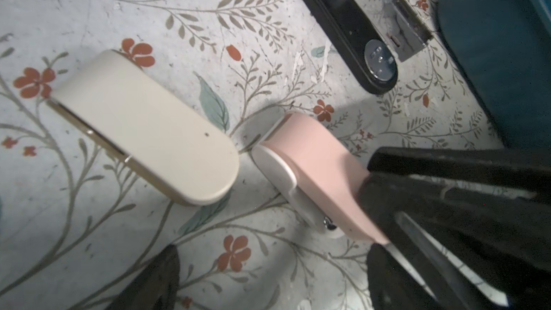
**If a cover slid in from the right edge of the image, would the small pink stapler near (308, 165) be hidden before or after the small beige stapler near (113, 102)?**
before

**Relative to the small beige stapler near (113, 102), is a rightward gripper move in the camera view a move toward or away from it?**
away from

